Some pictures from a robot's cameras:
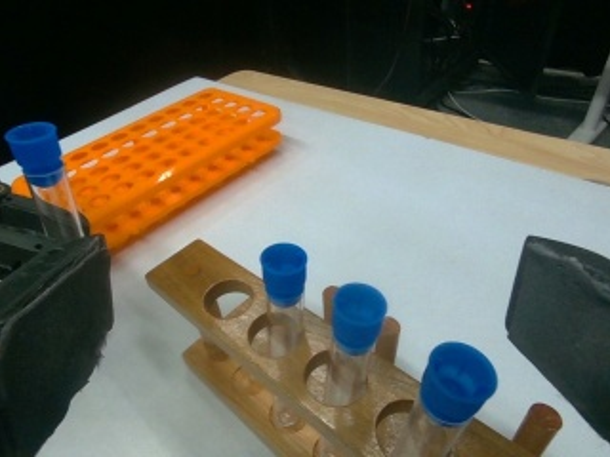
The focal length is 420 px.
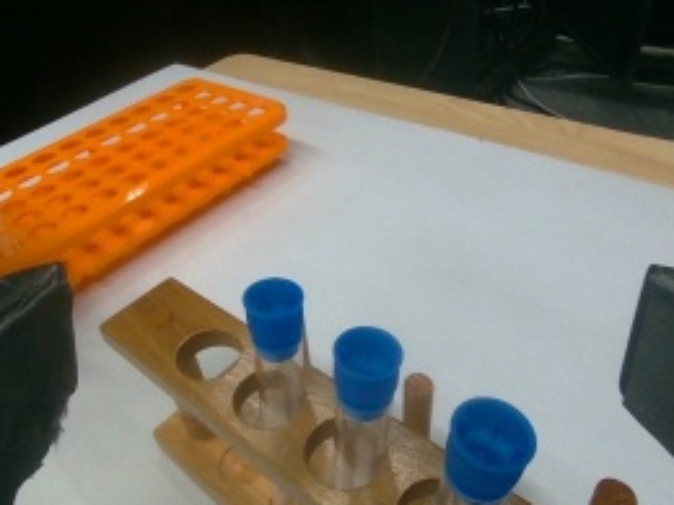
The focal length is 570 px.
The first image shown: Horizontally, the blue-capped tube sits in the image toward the left.
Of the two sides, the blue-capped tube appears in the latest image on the right.
